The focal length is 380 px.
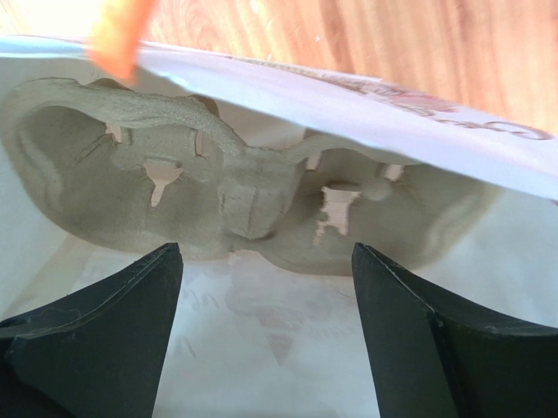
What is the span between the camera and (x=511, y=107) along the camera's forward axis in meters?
0.332

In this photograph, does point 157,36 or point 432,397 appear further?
point 157,36

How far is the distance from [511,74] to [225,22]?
243mm

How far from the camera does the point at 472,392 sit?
0.063m

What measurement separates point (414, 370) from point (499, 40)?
0.319 m

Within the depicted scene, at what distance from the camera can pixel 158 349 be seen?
118 mm

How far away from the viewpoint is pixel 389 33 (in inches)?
11.73

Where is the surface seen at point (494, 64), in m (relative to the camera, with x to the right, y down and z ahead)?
(0.180, -0.121, 0.316)

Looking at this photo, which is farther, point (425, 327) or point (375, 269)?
point (375, 269)

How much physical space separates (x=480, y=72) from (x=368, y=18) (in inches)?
4.28

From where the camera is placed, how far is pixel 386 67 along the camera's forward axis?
1.011 ft

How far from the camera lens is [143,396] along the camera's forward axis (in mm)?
105

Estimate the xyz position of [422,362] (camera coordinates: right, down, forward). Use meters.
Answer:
(0.031, 0.033, 0.081)

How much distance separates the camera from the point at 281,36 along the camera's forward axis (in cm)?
29.1

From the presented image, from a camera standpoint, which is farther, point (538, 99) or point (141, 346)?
point (538, 99)

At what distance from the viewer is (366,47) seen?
30.1cm

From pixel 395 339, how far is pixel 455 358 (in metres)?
0.032

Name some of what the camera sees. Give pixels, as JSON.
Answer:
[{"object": "grey pulp cup carrier", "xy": [250, 191]}]
